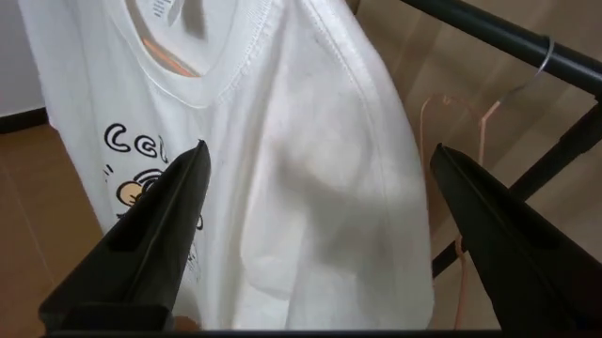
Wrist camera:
(1) The surface at (49,218) from the surface at (27,170), distance?
A) 67.3 cm B) 30.8 cm
Solution: B
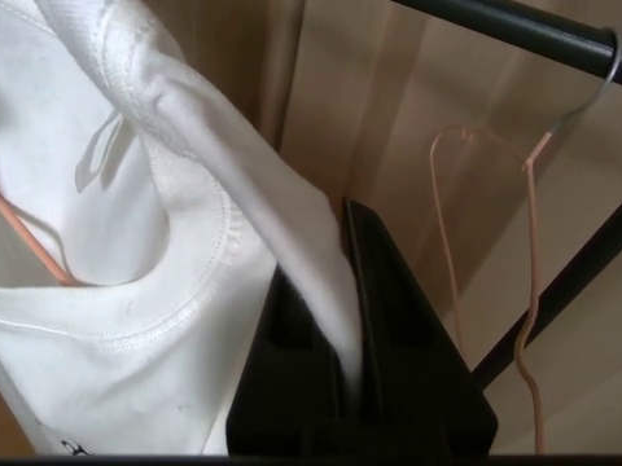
(2) The surface at (421,64) from the surface at (389,145), distance?
A) 6.0 cm B) 12.9 cm
Solution: B
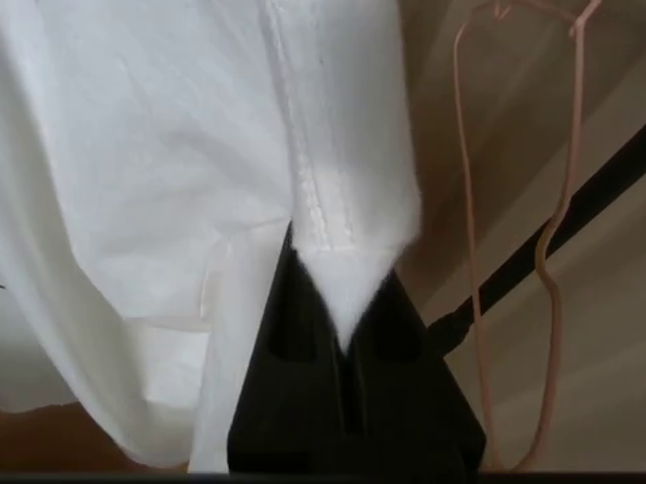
(3) The surface at (530,65) from the surface at (429,137), distance?
A) 18.8 cm B) 39.8 cm
Solution: A
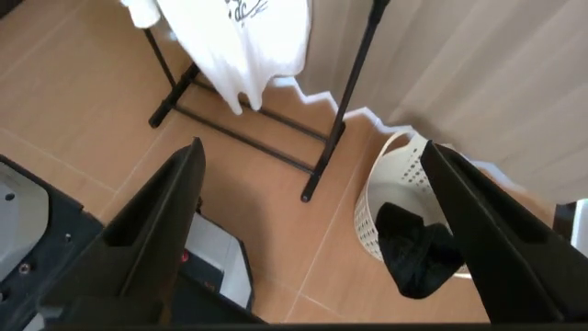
(4) The surface at (205,125) from the surface at (350,30), distance?
A) 35.6 cm B) 72.6 cm
Solution: B
